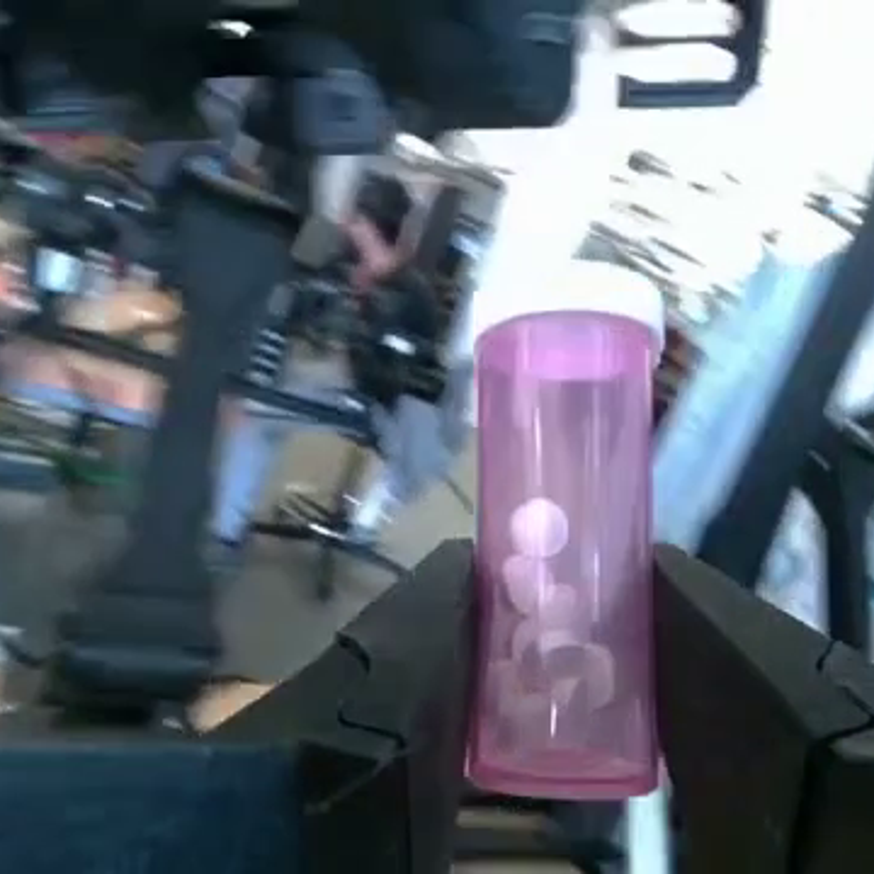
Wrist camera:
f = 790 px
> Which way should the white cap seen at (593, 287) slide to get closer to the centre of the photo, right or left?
left
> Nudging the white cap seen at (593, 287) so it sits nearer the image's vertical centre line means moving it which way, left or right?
left
